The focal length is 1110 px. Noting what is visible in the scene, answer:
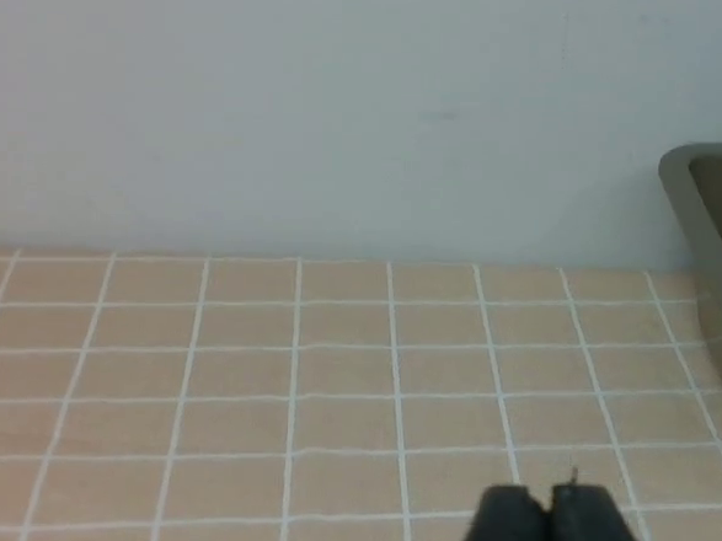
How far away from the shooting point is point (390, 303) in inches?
22.46

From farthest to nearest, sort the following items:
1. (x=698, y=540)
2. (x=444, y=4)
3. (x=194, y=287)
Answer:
(x=194, y=287)
(x=444, y=4)
(x=698, y=540)

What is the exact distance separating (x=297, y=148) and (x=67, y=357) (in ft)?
0.498

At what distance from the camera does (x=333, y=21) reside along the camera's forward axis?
0.544 meters

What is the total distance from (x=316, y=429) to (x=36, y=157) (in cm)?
21.9

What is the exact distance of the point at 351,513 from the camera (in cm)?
43.9

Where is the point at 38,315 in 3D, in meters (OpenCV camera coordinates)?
(-0.151, 0.022, 0.559)

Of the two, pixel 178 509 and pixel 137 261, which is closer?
pixel 178 509

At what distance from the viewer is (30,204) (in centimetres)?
60.8

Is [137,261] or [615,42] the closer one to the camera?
[615,42]

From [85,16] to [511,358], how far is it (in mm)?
257

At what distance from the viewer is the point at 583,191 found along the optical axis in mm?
586

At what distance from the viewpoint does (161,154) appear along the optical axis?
0.588m

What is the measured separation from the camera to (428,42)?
54.6cm

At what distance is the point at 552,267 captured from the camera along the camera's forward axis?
607 millimetres

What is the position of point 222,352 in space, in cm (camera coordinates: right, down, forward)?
(-6.4, 3.8, 53.4)

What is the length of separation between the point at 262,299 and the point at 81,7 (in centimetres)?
16.0

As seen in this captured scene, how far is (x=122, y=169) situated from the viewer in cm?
59.4

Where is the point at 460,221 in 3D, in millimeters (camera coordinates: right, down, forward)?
(54, -26, 600)

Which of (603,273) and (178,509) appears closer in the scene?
(178,509)

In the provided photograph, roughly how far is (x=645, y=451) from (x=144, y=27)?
12.11 inches

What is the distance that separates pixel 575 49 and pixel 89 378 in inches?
10.85

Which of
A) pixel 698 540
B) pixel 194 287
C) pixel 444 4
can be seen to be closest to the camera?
pixel 698 540
